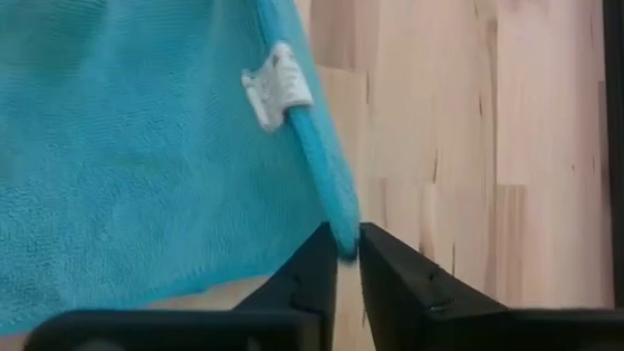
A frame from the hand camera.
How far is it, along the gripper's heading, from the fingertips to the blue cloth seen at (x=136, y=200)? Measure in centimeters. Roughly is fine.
6
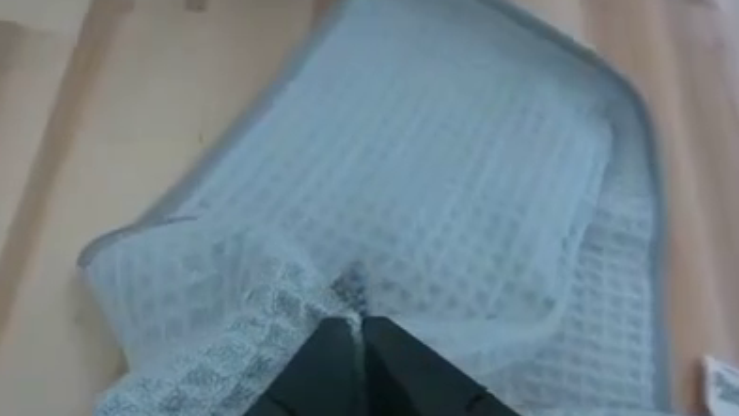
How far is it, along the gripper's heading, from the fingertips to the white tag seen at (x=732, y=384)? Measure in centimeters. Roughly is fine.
9
